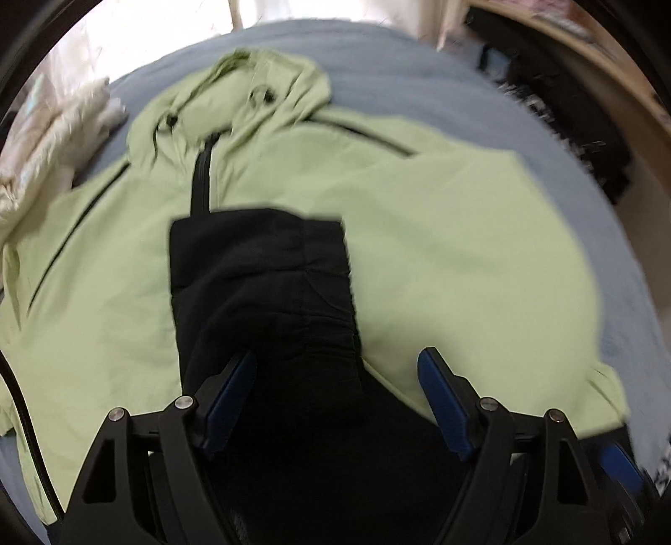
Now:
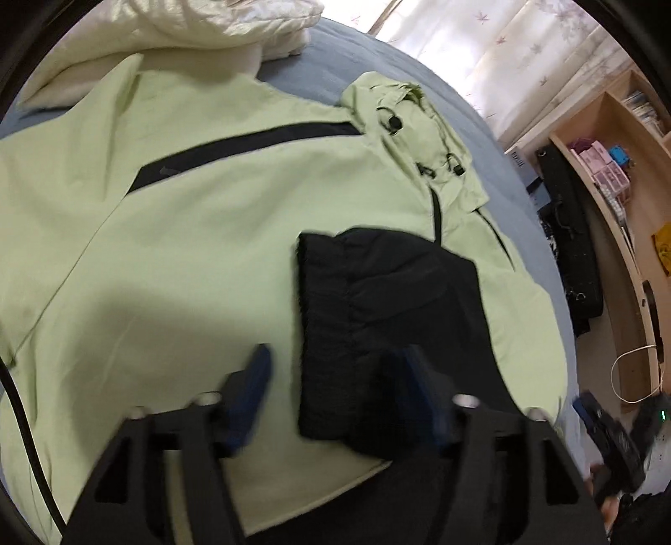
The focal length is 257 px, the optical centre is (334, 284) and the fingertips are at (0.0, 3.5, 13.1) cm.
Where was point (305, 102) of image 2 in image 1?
[97, 178]
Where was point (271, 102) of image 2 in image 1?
[75, 203]
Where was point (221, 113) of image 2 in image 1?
[52, 238]
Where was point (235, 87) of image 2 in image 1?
[50, 216]
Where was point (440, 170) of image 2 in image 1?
[237, 120]
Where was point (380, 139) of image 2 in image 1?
[152, 154]
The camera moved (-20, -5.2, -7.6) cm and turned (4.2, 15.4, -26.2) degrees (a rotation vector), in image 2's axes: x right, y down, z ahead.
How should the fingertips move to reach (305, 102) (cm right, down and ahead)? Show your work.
Same point in image 1: (97, 178)
Lens distortion: too large to triangulate
Depth by eye ≈ 19.7 cm
Right of the camera ≈ -2.7 cm
Down from the camera ≈ -17.2 cm
Offset = (right, down, depth) − fingertips = (-2.7, -17.2, 19.7) − (0.0, 3.5, 13.1) = (-2.7, -20.7, 6.6) cm
Is that point where the fingertips would close? no
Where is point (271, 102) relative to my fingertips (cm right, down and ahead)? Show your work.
Same point in image 1: (75, 203)
Lens distortion: too large to triangulate
Depth by eye ≈ 17.4 cm
Right of the camera ≈ -5.4 cm
Down from the camera ≈ -15.5 cm
Offset = (right, down, depth) − fingertips = (-5.4, -15.5, 17.4) − (0.0, 3.5, 13.1) = (-5.4, -19.0, 4.3) cm
Is that point where the fingertips would close? no
